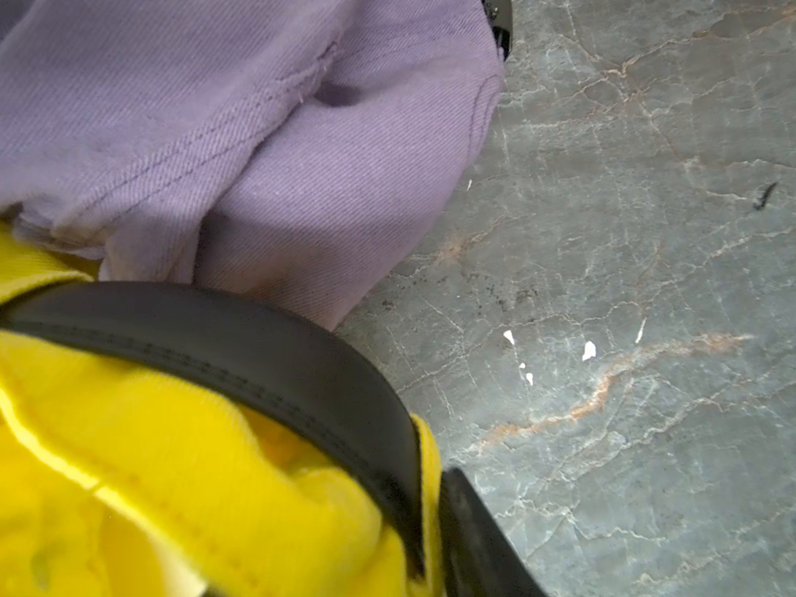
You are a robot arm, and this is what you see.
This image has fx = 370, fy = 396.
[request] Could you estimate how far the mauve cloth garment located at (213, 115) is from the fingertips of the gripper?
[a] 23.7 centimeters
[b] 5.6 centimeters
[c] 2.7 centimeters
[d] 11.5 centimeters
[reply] d
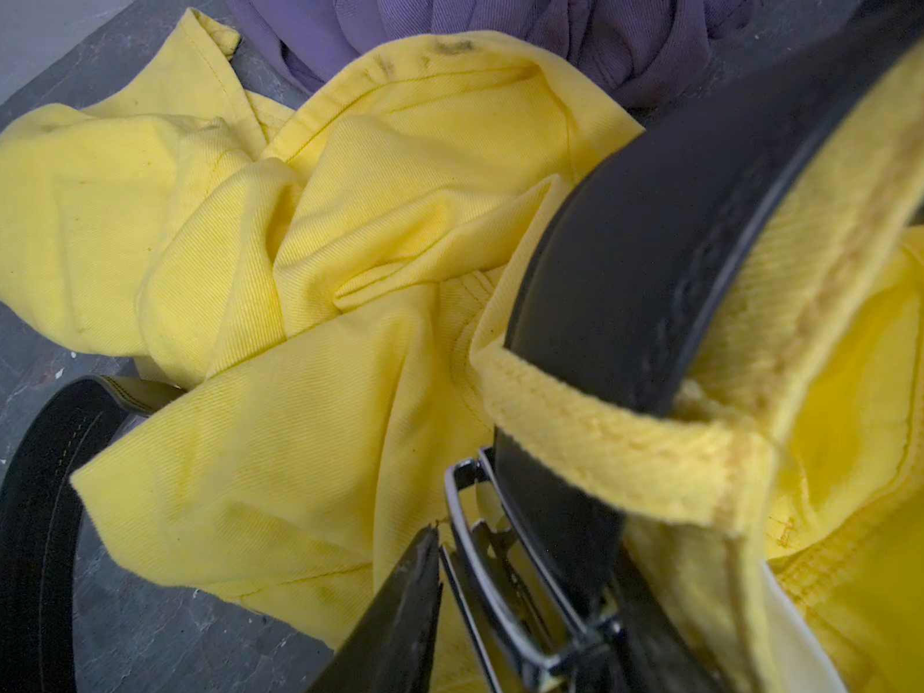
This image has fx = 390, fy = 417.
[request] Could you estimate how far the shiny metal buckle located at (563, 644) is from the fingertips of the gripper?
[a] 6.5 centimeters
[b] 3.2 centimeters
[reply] b
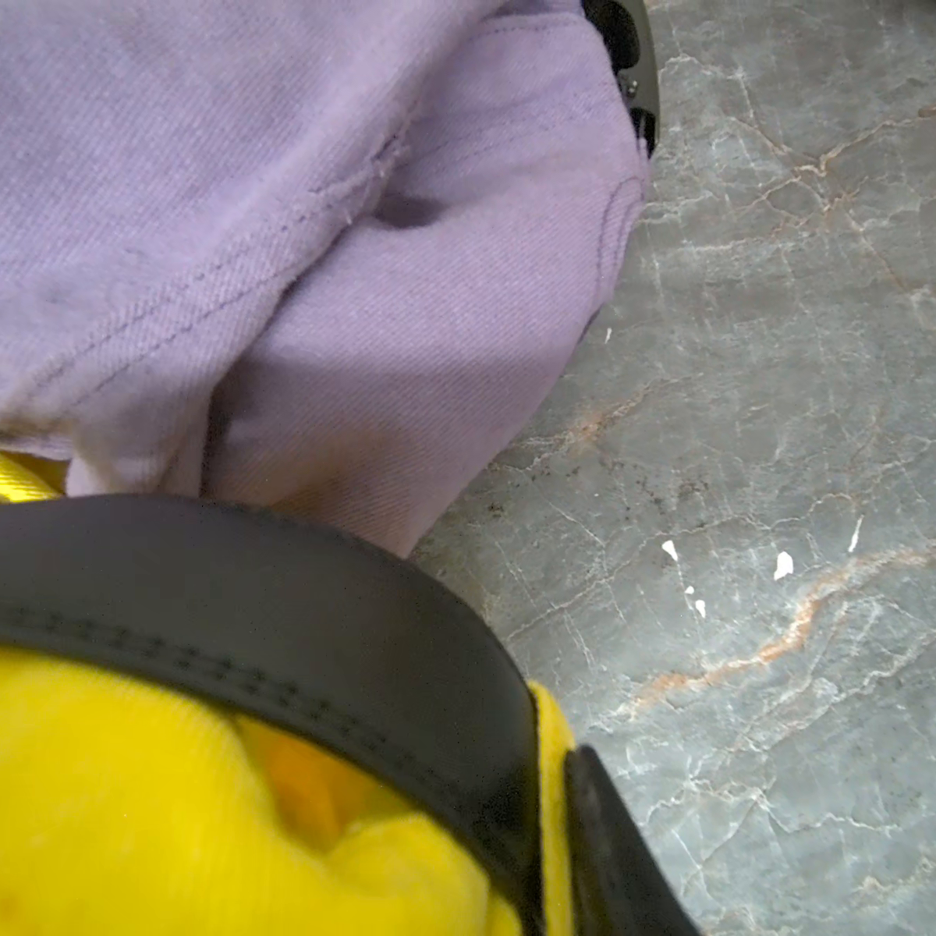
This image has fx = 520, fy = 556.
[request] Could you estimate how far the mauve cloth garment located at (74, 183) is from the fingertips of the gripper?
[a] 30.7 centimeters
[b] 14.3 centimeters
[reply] b
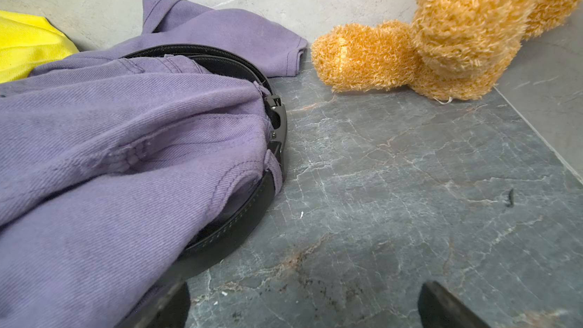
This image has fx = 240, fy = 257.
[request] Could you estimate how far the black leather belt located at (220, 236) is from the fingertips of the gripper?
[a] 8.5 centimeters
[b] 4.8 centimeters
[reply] a
